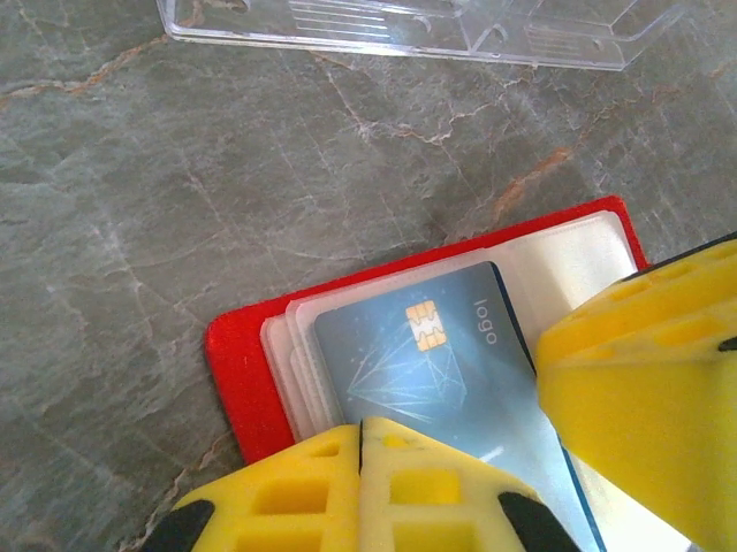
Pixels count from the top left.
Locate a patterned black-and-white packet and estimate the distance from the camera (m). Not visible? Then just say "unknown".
unknown
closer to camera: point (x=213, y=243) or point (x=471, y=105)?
Pretty sure it's point (x=213, y=243).
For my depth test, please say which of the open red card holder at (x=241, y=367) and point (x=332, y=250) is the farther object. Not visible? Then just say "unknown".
My answer is point (x=332, y=250).
